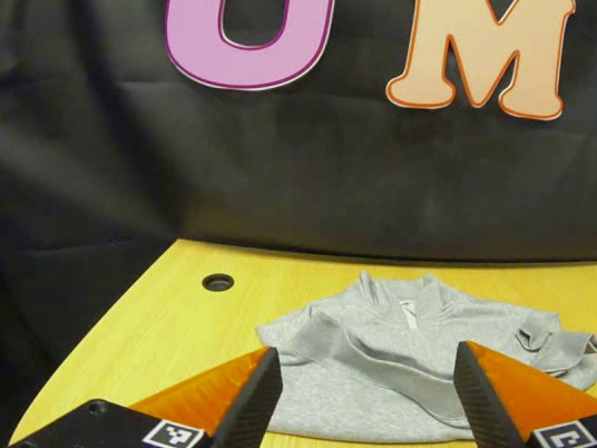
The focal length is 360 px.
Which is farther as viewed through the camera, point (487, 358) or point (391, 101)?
point (391, 101)

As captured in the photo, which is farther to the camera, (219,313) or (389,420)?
(219,313)

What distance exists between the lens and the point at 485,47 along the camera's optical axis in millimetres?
419

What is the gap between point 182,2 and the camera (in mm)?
439

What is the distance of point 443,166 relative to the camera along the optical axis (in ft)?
1.722

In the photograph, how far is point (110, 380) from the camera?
0.341 metres

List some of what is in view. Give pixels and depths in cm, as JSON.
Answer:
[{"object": "sweatshirt", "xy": [395, 362], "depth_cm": 35.4}]

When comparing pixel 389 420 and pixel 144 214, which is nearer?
pixel 389 420

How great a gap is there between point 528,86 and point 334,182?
366 millimetres

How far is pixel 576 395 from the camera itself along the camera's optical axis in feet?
0.261

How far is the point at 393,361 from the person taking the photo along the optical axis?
0.368 m

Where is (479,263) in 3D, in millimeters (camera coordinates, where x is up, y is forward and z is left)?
(-91, 609, -339)

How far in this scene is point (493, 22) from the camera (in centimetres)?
39.6

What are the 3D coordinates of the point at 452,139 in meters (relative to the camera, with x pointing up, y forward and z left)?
(0.149, 0.501, -0.237)

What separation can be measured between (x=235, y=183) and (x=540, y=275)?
583 millimetres

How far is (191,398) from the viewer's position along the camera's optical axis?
0.106m

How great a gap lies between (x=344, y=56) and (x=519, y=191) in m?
0.383

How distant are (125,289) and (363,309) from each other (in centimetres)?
47.7
